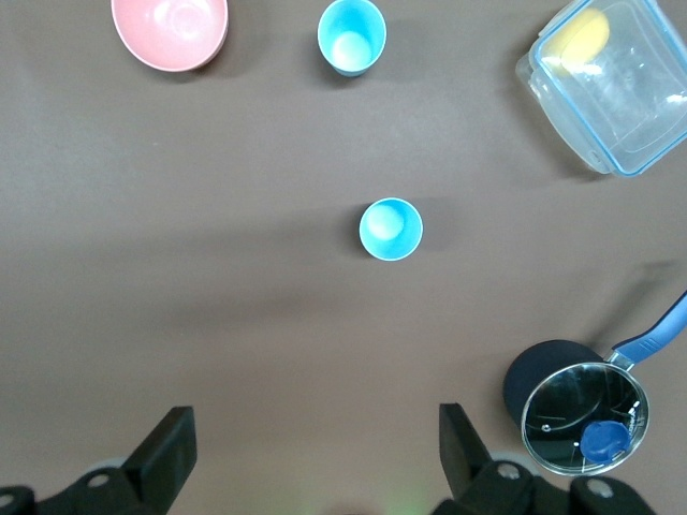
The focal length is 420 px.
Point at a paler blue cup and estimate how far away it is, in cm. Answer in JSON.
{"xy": [351, 29], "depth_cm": 51.9}
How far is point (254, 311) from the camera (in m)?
0.611
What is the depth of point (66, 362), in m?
0.631
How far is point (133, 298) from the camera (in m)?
0.608
